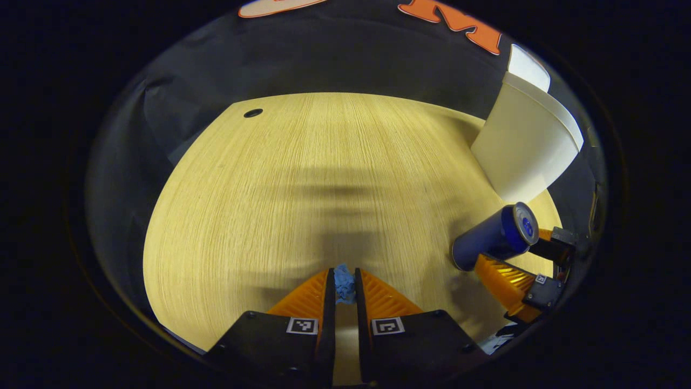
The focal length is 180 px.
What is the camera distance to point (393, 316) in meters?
0.068

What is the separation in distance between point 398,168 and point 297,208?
15.6cm

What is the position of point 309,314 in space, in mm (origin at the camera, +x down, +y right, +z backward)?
(70, -19, -70)

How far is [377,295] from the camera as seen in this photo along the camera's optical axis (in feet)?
0.297

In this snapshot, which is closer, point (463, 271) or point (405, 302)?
point (405, 302)

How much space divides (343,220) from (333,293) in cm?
10.8

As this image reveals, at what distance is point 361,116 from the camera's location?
0.326 metres

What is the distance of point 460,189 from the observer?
23.0 cm

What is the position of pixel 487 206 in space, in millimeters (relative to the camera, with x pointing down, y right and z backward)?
(17, 225, -206)

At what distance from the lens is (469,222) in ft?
0.623

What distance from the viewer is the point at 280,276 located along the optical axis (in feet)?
0.496

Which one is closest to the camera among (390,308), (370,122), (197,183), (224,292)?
(390,308)

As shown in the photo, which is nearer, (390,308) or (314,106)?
(390,308)

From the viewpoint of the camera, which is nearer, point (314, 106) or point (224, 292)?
point (224, 292)

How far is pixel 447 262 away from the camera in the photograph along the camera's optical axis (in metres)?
0.156

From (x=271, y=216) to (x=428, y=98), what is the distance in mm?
557

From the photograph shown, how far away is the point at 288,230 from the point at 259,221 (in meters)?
0.039

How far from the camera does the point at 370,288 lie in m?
0.101

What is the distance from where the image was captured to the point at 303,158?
245 millimetres

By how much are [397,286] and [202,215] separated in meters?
0.264

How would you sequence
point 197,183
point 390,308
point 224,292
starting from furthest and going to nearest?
point 197,183, point 224,292, point 390,308

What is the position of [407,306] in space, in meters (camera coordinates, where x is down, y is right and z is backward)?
(0.070, 0.035, -0.074)

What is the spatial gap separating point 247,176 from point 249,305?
19.3 cm
